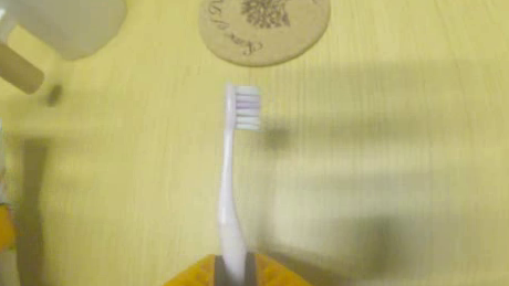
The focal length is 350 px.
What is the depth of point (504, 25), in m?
0.160
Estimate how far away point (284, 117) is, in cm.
17.5
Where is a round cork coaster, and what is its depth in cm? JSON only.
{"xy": [263, 11], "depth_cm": 19.7}
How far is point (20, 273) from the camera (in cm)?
17.8
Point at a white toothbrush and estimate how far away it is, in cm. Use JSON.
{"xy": [245, 96], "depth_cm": 14.8}
